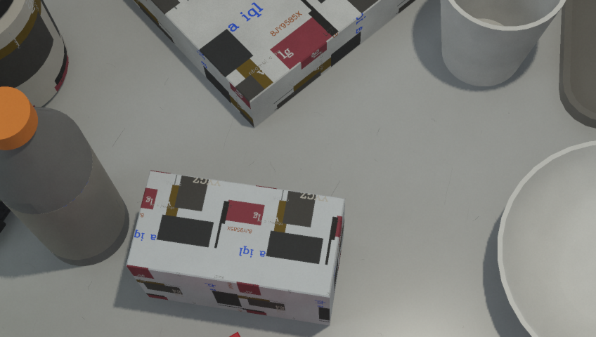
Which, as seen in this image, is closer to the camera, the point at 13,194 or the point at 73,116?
the point at 13,194

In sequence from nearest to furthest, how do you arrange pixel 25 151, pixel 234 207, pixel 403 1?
pixel 25 151
pixel 234 207
pixel 403 1

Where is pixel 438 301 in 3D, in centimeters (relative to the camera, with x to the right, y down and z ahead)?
(9.2, 8.7, 58.8)

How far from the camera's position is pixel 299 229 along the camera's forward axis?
53.3 centimetres

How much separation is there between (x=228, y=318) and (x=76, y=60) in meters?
0.228

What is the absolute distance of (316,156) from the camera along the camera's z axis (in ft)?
2.068

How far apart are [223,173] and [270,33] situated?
103 mm

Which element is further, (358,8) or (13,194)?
(358,8)

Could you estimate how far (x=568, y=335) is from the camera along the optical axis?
1.859ft

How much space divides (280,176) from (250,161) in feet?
0.080

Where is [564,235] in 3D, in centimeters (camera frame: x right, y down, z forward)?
(17.7, 4.5, 59.8)

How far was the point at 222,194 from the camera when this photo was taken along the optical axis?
54.3 centimetres

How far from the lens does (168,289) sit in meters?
0.566

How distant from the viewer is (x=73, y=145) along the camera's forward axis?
0.497 m

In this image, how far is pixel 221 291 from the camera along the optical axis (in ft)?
1.797

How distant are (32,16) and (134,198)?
139mm

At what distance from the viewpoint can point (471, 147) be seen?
0.629m
